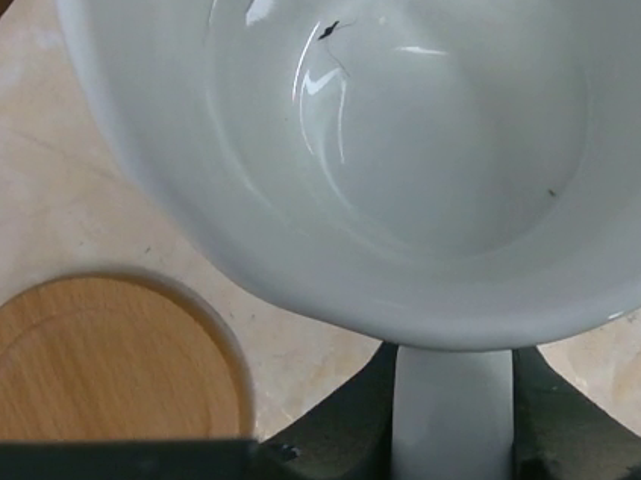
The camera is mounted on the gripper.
pixel 555,28 camera distance ... 0.125 meters
camera-to-pixel 318,367 distance ... 0.213 meters
pixel 309,29/pixel 508,394 farther from lens ... pixel 309,29
extra camera distance pixel 415,93 compared to pixel 597,302 ... 0.069 meters
distance from camera to pixel 197,264 ... 0.218 meters
